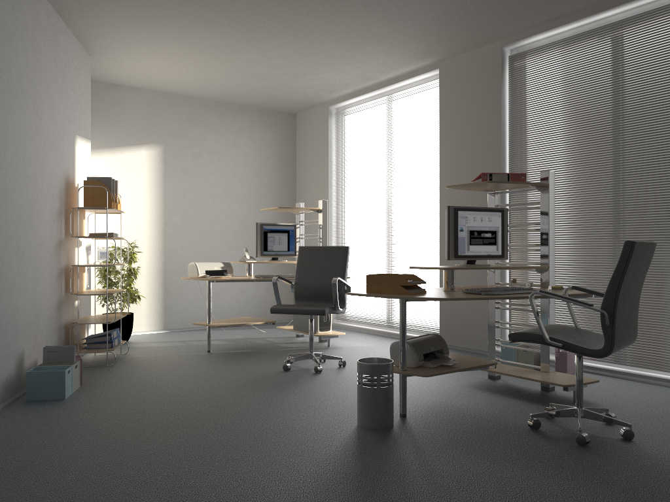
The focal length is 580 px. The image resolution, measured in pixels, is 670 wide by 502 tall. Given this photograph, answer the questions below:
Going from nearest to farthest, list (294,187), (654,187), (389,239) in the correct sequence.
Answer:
(654,187) → (389,239) → (294,187)

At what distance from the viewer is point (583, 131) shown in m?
4.88

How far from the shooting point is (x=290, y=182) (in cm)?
832

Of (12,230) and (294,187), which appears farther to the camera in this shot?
(294,187)

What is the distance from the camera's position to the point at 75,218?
16.9 feet

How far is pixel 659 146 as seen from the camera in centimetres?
438

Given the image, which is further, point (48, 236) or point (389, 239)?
point (389, 239)

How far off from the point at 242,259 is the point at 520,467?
4.00 m

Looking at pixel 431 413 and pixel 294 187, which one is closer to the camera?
pixel 431 413

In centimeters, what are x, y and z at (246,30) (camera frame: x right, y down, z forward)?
(-80, -199, 523)

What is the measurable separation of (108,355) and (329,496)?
3847 millimetres

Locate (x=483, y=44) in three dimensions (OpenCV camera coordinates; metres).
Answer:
(1.42, -1.99, 5.58)

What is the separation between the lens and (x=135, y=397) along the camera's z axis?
12.9 feet

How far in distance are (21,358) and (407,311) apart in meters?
4.08

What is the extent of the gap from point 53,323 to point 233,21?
2.96 metres

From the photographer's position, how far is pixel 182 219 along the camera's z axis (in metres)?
7.37

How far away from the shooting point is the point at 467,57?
229 inches

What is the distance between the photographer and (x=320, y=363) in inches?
204

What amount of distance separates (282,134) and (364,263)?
7.75 ft

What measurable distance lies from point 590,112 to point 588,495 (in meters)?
3.46

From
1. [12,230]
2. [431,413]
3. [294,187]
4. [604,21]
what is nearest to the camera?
[431,413]

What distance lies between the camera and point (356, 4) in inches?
184

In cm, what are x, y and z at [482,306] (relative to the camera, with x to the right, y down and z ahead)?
(144, 54, 565)
